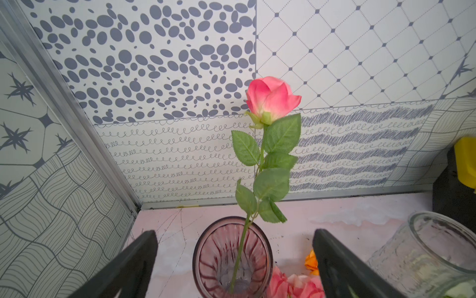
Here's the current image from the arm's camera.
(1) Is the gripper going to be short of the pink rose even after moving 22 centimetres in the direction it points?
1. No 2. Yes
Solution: 1
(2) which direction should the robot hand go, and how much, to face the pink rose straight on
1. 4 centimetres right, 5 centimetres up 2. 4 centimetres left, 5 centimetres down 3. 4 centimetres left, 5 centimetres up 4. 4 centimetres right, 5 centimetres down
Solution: 1
